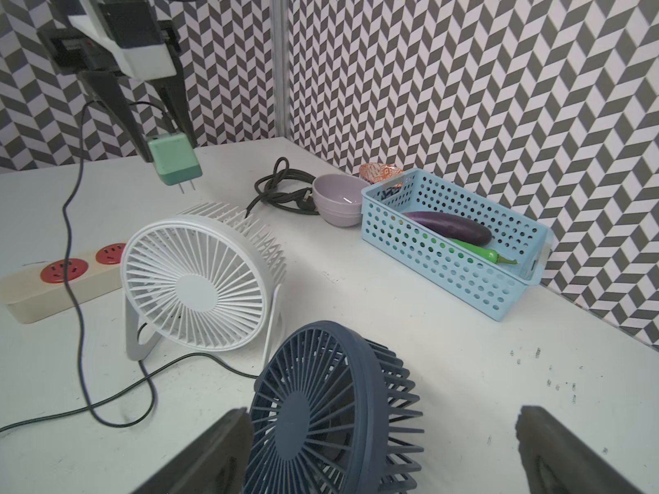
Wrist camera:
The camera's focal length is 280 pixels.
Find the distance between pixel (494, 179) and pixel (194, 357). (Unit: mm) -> 525 mm
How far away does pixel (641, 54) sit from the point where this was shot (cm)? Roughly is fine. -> 31 cm
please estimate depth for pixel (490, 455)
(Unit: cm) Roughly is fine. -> 25 cm
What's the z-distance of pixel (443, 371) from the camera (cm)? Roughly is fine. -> 31 cm
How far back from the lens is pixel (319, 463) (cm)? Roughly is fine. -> 16 cm
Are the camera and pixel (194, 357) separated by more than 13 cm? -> Yes
